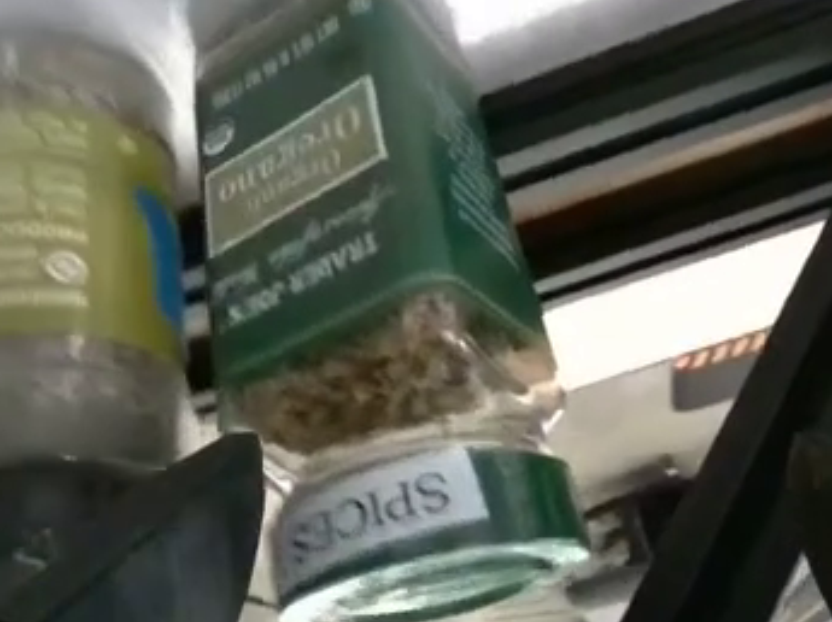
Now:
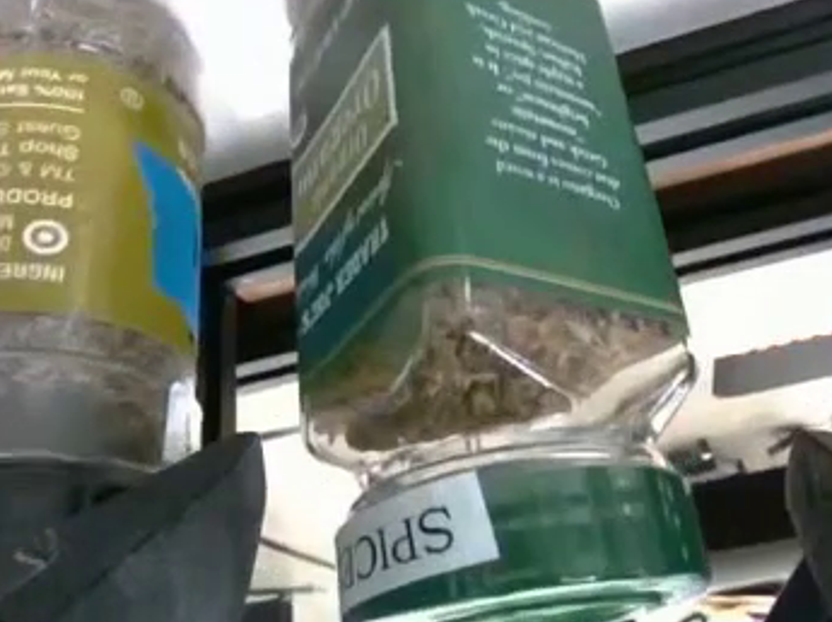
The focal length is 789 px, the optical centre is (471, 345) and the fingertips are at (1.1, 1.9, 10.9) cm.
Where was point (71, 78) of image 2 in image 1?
[73, 127]
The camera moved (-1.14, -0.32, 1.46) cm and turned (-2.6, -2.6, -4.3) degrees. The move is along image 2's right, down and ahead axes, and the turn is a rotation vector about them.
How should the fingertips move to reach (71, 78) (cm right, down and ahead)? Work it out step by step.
In image 1: (73, 127)
Lens distortion: too large to triangulate
Depth ≈ 11.9 cm
Right of the camera = (x − centre x) × depth / focal length = (71 − 471) × 11.9 / 789 = -6.0 cm
Down from the camera = (y − centre y) × depth / focal length = (78 − 345) × 11.9 / 789 = -4.0 cm
Offset = (right, down, depth) − fingertips = (-6.0, -4.0, 11.9) − (1.1, 1.9, 10.9) = (-7.1, -5.9, 1.0) cm
Would the fingertips close on that exact spot? no
